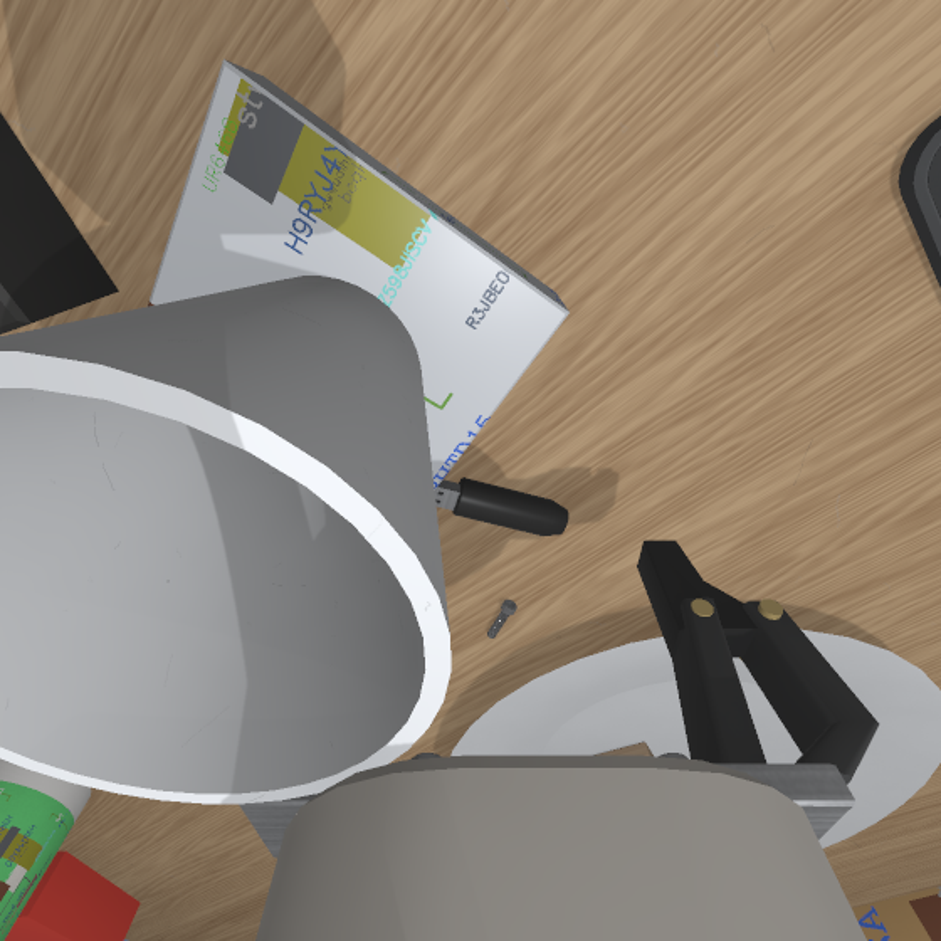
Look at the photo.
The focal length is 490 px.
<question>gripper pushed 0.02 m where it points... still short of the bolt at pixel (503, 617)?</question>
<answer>Yes.</answer>
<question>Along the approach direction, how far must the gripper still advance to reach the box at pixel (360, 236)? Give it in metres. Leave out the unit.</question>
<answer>0.025</answer>
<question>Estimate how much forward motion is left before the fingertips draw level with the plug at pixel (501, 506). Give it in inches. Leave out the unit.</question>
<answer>1.3</answer>
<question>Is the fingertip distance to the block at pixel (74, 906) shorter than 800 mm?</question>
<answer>Yes.</answer>
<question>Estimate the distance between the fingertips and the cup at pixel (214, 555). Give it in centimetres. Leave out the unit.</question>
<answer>7.2</answer>
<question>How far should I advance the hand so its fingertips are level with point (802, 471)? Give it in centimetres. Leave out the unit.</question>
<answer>4.6</answer>
